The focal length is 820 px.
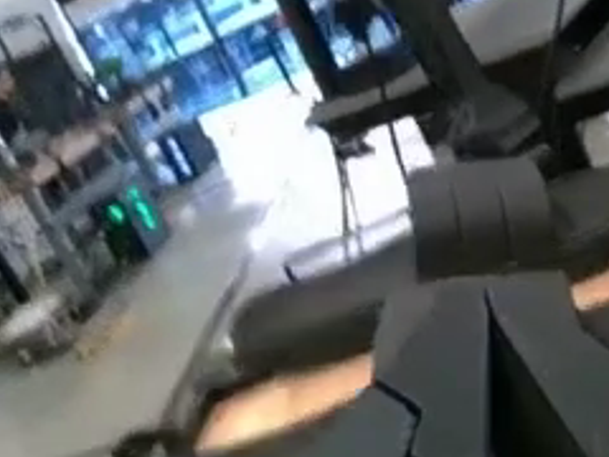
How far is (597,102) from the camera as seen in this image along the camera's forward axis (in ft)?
3.218

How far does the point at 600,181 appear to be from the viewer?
17.70 inches

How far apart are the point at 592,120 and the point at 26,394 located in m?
3.018

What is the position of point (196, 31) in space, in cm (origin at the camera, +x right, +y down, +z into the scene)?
(-64.8, -121.2, 507.6)

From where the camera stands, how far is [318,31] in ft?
4.145

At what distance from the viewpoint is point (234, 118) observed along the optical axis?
5.134 metres

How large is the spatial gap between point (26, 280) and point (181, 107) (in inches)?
62.19

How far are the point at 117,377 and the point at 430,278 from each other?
2.930 meters

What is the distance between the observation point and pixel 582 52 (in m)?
1.106

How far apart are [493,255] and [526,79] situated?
68.1 centimetres

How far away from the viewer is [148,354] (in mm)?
3288

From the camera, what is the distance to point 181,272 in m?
3.980

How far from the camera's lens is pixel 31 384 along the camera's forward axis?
11.837 feet

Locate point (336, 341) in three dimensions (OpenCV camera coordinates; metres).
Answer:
(0.018, 0.060, 0.447)

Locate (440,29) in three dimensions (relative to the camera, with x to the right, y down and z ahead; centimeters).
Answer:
(12.6, -18.4, 74.0)

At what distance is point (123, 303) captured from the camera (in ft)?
13.167
